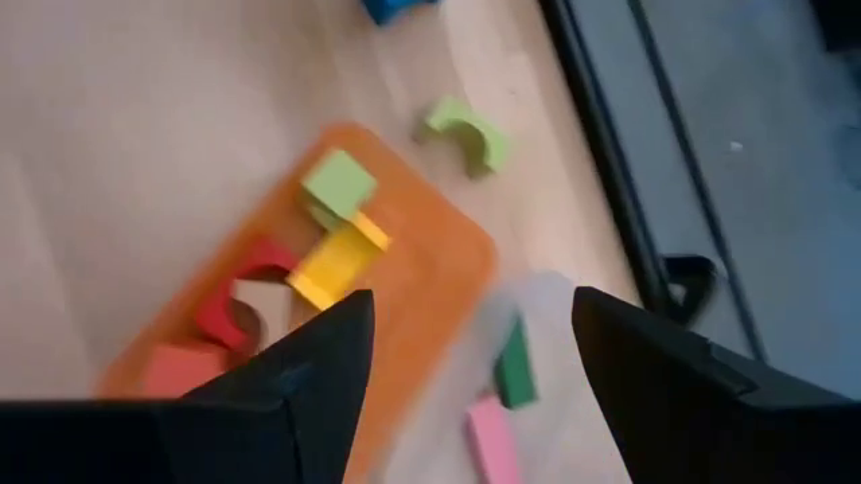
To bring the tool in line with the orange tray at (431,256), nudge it left.
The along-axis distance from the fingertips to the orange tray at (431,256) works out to 20.0 cm.
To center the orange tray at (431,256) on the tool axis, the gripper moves 1.1 cm to the left and 6.6 cm down.
